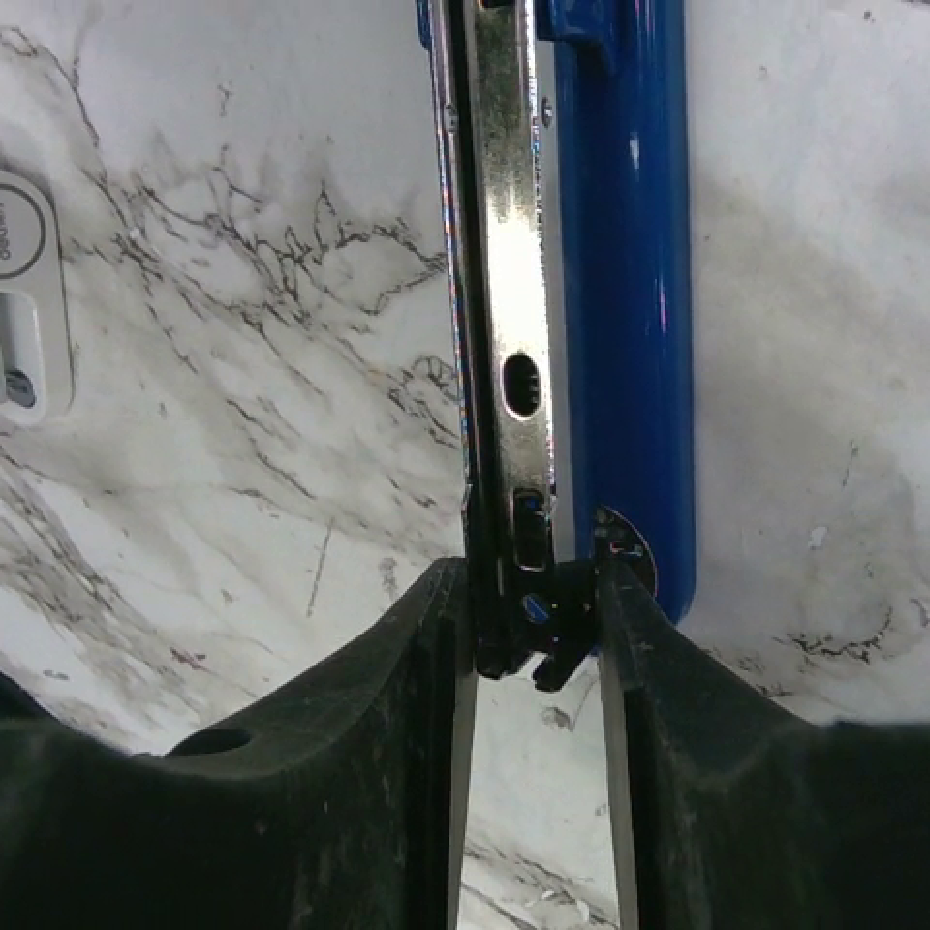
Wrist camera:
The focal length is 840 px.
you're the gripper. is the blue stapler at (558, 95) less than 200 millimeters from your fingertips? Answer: Yep
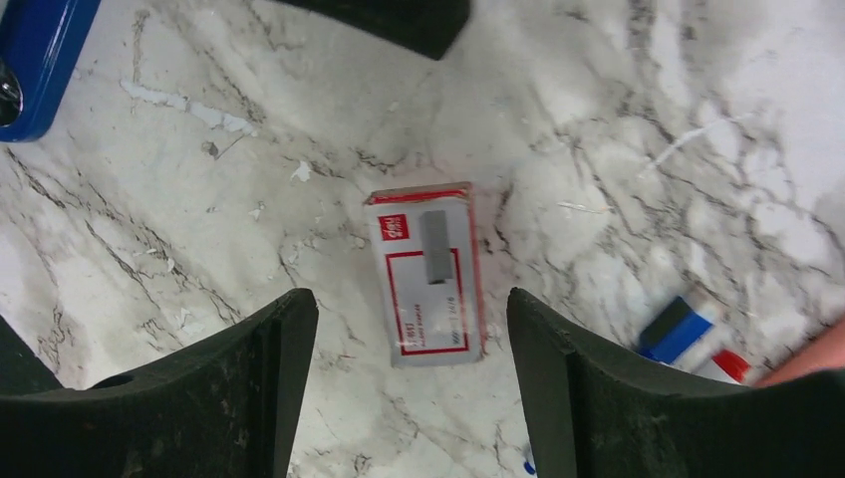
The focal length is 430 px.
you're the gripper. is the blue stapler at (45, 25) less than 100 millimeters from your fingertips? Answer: Nope
